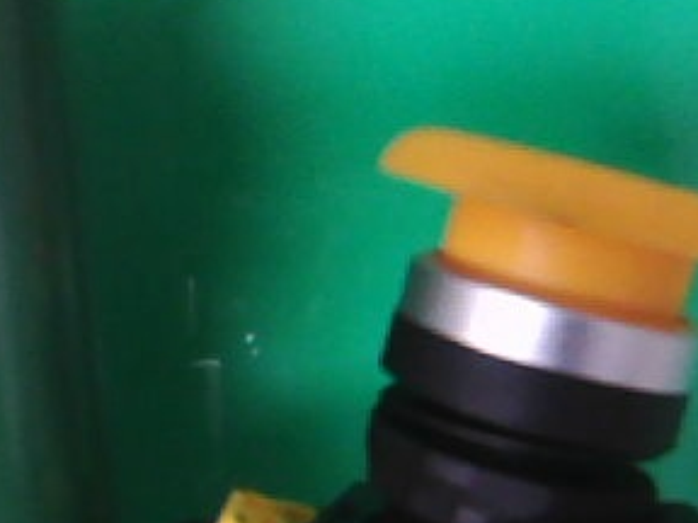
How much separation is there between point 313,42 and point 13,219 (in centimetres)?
7.4

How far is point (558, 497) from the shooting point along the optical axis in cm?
10.2

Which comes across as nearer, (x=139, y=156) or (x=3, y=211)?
(x=3, y=211)

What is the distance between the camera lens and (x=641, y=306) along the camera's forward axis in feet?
0.36

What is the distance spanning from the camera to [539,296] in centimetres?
10.5

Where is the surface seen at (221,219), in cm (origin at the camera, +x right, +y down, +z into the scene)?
(-1.9, -0.6, 18.1)

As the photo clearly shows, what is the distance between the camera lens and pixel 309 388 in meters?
0.18

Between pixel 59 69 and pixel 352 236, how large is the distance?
6.7 centimetres

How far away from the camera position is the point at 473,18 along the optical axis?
184 millimetres

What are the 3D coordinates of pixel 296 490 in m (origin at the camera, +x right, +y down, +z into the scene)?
(-0.008, 0.035, 0.183)

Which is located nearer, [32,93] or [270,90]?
[32,93]

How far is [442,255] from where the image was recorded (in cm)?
11.5

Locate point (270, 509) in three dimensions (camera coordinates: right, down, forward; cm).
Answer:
(-0.8, 2.4, 11.7)

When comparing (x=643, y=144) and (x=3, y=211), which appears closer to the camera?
(x=3, y=211)

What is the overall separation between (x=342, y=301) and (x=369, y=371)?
0.01m

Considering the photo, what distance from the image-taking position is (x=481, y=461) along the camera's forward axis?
104 mm

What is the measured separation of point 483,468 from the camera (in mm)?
103

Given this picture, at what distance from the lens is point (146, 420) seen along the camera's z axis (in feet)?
0.59

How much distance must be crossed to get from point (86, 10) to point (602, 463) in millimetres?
107
